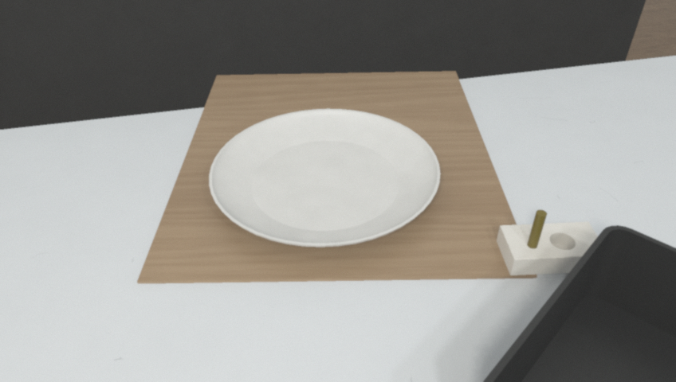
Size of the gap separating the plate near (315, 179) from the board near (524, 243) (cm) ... 5.3
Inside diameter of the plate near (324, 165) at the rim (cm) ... 18.4
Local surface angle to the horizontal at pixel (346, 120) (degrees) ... 31
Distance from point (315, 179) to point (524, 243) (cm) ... 17.7
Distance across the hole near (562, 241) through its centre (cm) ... 1.7
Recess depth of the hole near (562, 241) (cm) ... 1.1
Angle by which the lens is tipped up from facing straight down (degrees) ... 52
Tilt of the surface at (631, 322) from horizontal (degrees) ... 0
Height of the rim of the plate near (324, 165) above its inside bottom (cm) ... 1.6
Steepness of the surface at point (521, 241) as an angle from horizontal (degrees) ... 0
